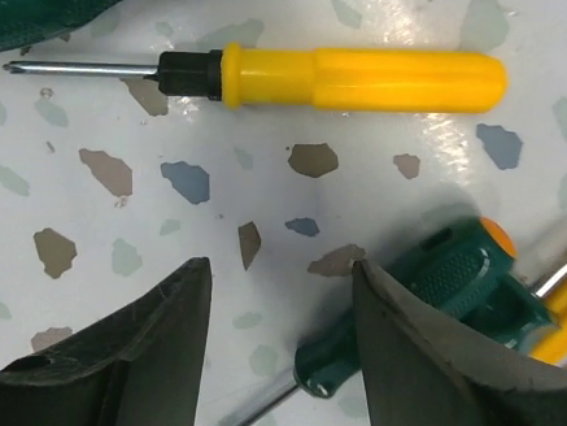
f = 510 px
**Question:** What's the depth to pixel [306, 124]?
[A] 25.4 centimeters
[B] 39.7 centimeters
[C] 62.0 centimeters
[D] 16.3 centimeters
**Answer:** D

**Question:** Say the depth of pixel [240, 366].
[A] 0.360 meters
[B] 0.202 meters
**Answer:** B

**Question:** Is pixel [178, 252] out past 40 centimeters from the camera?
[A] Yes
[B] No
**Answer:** B

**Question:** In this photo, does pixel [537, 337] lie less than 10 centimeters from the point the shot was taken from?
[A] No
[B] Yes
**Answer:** A

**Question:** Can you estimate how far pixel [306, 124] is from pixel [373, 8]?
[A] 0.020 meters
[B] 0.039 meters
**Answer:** B

